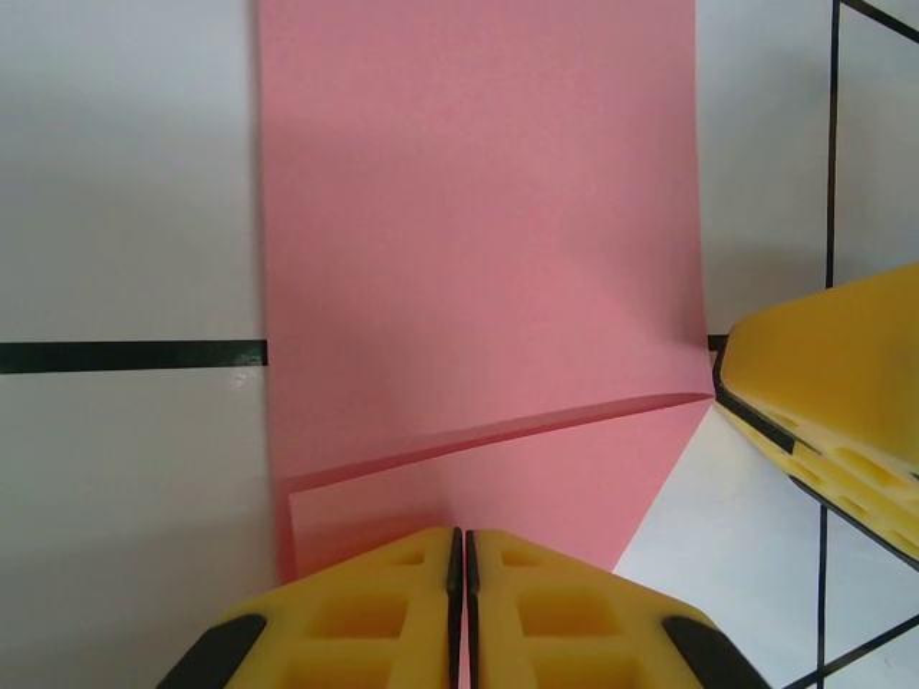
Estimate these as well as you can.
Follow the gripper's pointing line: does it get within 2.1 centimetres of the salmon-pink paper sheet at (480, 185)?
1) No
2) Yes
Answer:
1
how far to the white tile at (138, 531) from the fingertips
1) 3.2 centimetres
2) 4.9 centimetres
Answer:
2
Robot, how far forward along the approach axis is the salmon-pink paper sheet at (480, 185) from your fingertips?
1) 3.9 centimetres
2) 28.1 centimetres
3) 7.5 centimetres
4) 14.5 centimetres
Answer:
1
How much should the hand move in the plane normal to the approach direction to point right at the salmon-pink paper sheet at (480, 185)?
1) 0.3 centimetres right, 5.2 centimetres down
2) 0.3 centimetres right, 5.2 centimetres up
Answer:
2
